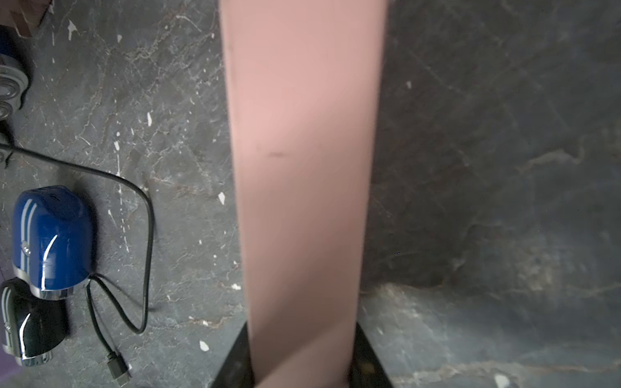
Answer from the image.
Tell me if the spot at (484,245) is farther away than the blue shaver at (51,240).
no
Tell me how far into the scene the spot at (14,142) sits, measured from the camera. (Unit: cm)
23.0 cm
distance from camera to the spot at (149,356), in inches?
8.4 in
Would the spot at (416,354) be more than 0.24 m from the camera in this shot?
no
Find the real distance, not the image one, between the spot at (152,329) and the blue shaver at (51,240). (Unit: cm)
8.6 cm
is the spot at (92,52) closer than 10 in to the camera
yes
